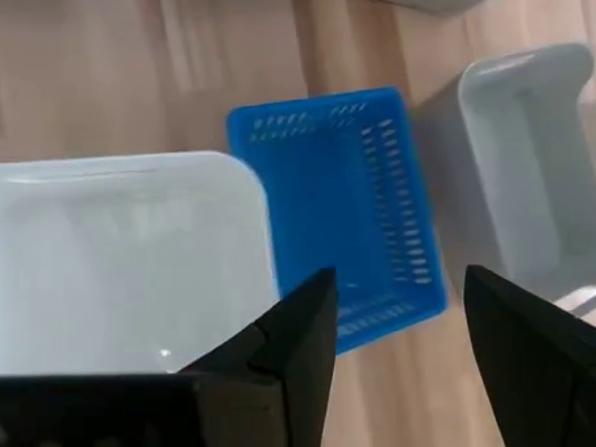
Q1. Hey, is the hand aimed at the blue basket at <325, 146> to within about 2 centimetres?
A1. no

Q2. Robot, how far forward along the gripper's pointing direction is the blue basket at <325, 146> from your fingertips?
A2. approx. 22.4 centimetres

